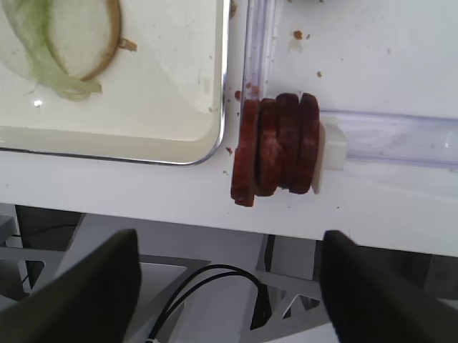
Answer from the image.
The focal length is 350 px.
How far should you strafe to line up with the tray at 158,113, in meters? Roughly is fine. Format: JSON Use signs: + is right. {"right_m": -0.05}
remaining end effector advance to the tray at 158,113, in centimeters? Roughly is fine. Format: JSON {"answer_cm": 15}
